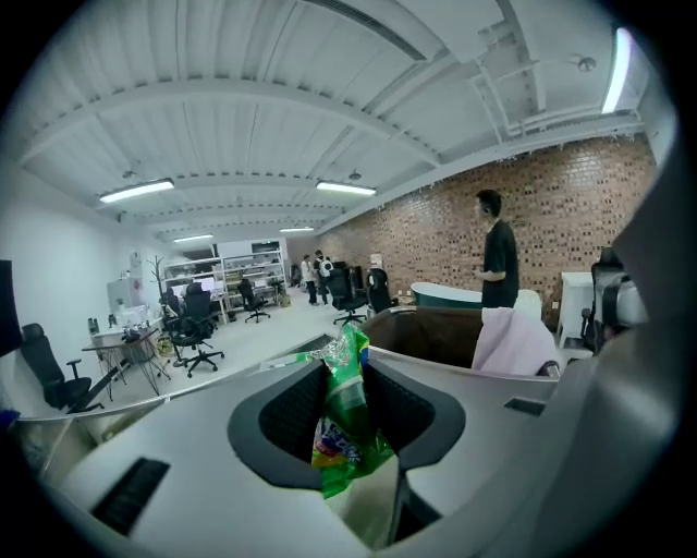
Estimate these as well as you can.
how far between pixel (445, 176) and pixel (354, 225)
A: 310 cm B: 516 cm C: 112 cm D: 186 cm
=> A
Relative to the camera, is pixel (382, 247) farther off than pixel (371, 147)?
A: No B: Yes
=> B
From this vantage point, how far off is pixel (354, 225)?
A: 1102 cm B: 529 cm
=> B
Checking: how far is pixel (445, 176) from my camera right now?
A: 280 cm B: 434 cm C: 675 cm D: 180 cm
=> A
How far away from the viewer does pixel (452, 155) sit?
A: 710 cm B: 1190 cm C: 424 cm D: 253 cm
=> D
